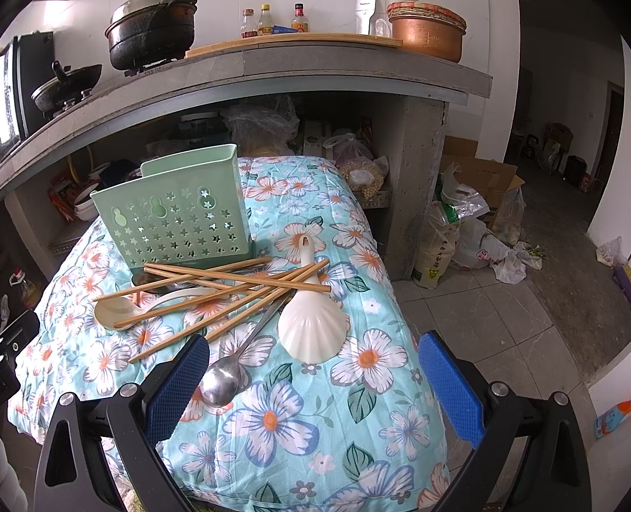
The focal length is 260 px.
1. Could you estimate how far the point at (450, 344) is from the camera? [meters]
0.733 meters
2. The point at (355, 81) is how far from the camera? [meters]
0.474 meters
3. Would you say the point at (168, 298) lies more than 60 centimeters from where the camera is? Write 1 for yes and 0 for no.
0
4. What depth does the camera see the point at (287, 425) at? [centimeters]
16.9 centimeters
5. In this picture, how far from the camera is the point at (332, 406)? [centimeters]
18.3 centimeters
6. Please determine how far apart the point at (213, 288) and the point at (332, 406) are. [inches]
7.2 inches
